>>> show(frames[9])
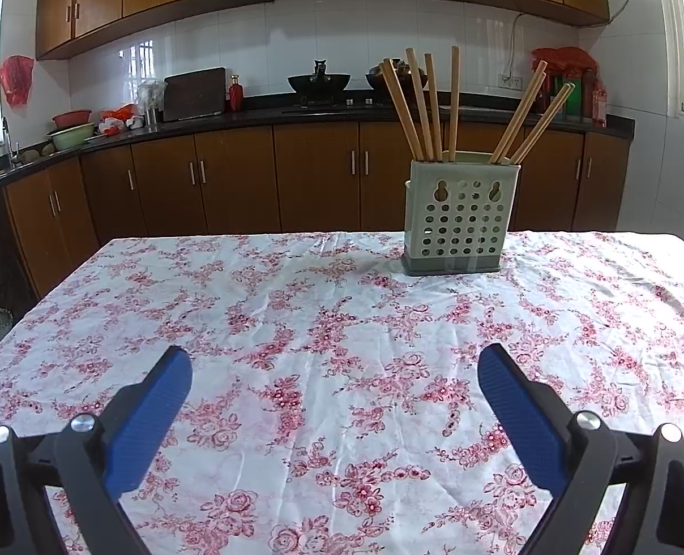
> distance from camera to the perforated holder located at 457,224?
39cm
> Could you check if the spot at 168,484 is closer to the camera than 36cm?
yes
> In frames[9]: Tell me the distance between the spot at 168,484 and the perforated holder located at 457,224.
38cm
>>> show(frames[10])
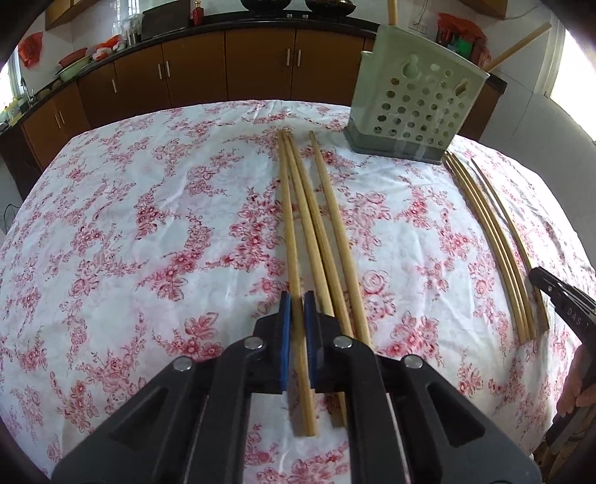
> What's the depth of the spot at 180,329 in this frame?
11cm
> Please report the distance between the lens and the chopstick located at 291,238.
15cm
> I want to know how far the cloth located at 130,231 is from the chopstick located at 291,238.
13cm
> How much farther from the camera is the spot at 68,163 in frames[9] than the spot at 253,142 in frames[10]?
113cm
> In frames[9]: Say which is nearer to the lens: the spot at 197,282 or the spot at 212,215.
the spot at 197,282
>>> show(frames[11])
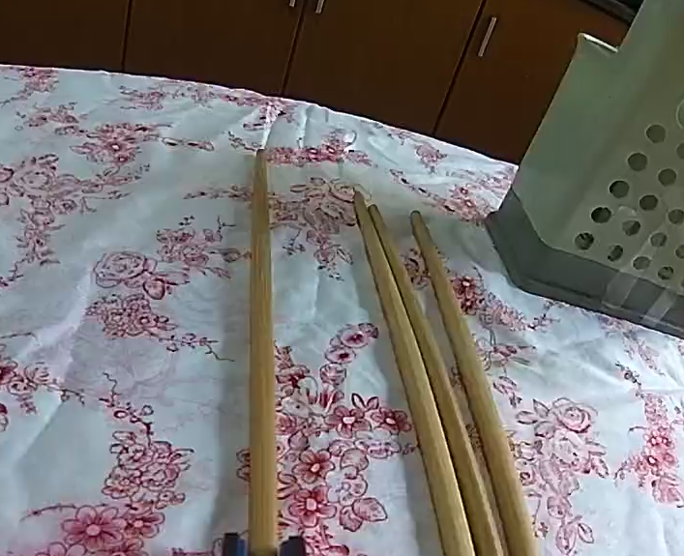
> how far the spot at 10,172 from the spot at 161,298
10cm
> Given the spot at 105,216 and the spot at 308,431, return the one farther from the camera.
the spot at 105,216
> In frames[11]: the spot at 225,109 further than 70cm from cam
no
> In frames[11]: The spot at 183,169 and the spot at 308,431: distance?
13cm
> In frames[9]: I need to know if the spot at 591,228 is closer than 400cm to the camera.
yes
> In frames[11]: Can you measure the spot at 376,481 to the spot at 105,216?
13cm
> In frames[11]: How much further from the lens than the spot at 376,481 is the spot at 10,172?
6cm
